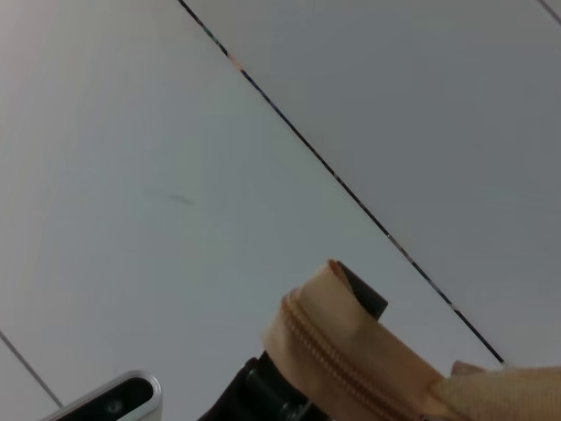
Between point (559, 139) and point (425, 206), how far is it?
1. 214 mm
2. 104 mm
1.
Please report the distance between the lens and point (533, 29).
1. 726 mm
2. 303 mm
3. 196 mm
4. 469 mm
4.
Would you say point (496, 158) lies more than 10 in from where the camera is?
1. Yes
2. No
1.
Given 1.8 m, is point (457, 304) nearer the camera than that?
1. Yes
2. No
1.
